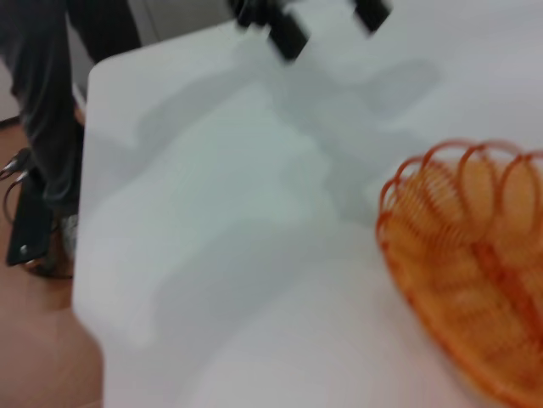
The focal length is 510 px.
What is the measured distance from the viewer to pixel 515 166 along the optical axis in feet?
1.04

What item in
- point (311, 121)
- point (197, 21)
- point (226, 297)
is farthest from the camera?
point (197, 21)

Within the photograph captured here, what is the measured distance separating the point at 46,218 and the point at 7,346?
384mm

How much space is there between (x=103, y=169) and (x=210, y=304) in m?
0.20

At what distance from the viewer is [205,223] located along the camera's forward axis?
409mm

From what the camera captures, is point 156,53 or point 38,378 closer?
point 156,53

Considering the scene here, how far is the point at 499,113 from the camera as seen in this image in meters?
0.45

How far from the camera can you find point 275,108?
0.51 meters

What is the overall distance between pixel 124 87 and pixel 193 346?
14.24 inches

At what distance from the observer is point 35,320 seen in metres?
1.35

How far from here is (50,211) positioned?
1550mm

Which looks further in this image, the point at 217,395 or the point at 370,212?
the point at 370,212

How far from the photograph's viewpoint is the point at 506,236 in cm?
31.2

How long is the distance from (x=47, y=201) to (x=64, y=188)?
0.07 metres

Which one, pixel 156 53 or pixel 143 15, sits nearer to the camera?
pixel 156 53

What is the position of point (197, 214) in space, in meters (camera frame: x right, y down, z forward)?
(-0.065, 0.007, 0.418)

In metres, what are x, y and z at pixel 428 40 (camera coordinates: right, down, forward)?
(0.160, -0.175, 0.547)

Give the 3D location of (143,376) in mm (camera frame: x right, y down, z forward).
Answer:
(-83, 106, 323)

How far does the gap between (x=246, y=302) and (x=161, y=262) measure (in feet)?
0.26

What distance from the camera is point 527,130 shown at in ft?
1.39

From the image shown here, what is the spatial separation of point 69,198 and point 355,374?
4.490 ft

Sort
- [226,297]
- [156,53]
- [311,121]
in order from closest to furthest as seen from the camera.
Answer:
[226,297] → [311,121] → [156,53]

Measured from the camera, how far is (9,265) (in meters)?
1.41
